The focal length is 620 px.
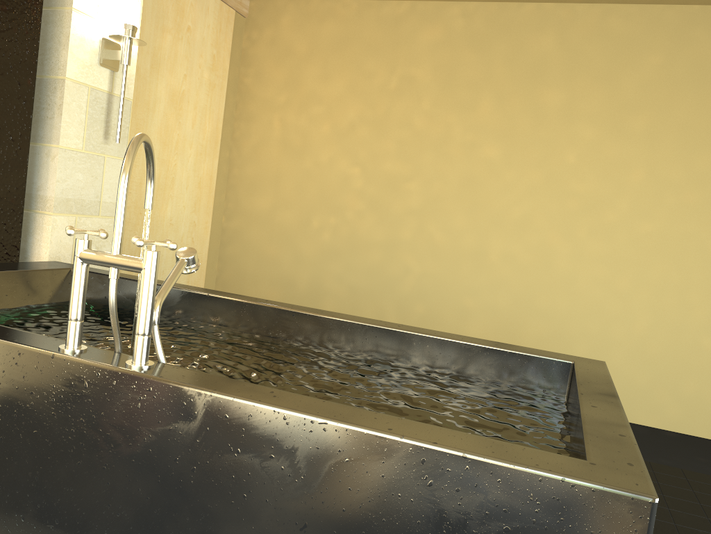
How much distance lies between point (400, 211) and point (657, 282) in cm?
175

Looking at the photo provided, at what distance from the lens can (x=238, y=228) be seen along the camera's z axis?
4853 millimetres

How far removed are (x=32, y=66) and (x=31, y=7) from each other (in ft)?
0.77

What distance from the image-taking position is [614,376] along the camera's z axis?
4014 millimetres

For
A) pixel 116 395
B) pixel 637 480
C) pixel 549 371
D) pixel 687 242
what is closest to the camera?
pixel 637 480

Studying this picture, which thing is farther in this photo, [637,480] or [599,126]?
[599,126]

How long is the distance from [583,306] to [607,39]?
1733 mm

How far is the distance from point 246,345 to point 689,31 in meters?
3.49

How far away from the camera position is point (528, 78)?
163 inches

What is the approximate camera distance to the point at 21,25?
255 centimetres

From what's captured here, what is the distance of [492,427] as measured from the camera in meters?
1.46

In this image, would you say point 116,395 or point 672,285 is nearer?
point 116,395

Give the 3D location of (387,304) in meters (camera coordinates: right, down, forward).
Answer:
(0.23, 0.34, 4.49)

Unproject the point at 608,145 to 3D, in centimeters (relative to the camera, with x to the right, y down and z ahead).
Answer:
(164, -73, 399)

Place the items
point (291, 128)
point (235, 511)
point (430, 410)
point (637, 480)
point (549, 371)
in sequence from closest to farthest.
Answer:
point (637, 480) < point (235, 511) < point (430, 410) < point (549, 371) < point (291, 128)

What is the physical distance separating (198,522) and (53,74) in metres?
2.40

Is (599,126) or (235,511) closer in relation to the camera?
(235,511)

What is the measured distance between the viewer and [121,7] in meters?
3.05

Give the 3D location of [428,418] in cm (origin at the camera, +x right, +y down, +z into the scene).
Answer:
(17, 38, 147)

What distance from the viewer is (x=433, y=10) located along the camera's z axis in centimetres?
433

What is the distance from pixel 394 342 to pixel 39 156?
6.37 ft

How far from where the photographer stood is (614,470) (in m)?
0.96

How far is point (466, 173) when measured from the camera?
169 inches
